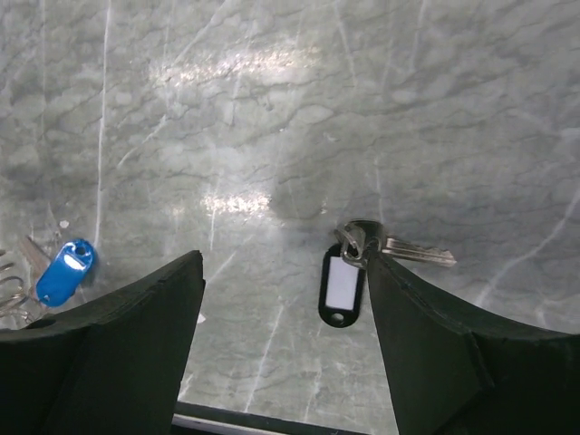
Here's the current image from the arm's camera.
Question: To pass between the key blade at (400, 249) and the blue tag at (57, 285) without going around either, which side of the key blade at (400, 249) should the fingers skim past, left or right?
Answer: left

Question: Suppose the key blade at (400, 249) gets towed away from the blue tag at (57, 285). Which side of the key blade at (400, 249) is at the front, right or left?
Answer: right

